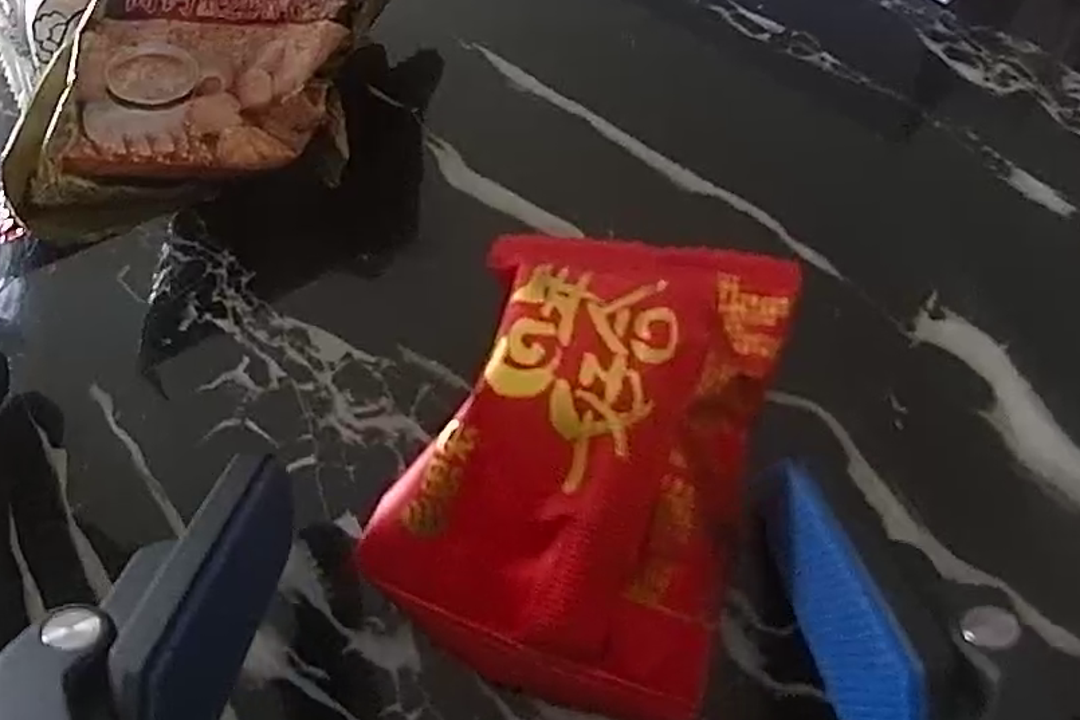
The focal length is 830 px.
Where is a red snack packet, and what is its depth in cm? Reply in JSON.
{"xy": [561, 530], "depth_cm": 10.5}
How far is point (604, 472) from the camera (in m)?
0.11
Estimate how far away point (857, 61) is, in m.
0.19
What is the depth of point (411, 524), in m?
0.11
